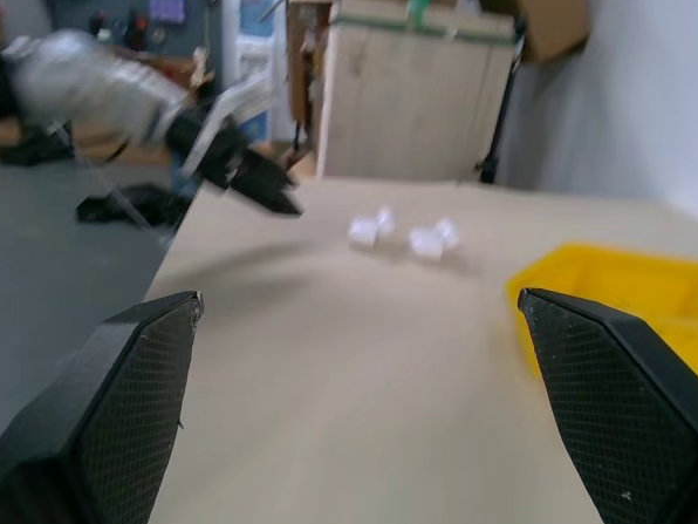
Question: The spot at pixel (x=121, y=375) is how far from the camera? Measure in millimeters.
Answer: 64 millimeters

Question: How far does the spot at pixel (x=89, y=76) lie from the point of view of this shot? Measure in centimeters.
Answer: 36.8 centimeters

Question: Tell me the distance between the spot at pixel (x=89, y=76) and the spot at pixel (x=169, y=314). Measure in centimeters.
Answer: 37.0 centimeters

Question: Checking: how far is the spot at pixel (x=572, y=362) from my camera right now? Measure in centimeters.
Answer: 8.3 centimeters

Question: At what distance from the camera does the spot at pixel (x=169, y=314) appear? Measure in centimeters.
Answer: 8.5 centimeters

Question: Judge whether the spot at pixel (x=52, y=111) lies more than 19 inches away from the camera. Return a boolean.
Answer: false

